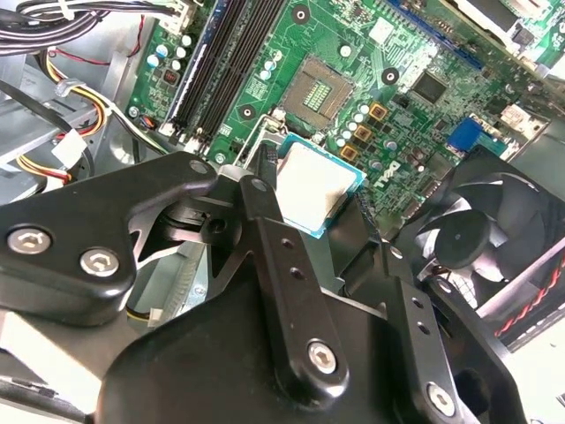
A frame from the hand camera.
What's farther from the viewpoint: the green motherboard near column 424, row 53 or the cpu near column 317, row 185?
The green motherboard
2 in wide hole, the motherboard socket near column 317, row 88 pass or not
Yes
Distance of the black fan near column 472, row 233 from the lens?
Roughly 0.190 m
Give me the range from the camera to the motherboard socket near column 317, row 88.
Roughly 0.252 m
